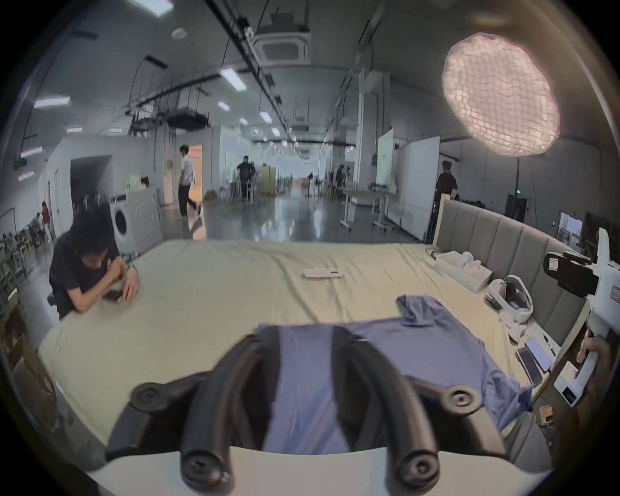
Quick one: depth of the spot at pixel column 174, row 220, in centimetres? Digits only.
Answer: 381.3
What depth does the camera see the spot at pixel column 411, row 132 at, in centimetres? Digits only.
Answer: 510.1
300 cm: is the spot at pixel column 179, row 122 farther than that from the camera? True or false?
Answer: True.
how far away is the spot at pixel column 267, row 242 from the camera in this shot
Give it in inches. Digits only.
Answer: 42.1
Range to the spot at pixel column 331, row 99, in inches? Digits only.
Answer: 223.9
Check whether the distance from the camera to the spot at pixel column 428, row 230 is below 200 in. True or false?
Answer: True.
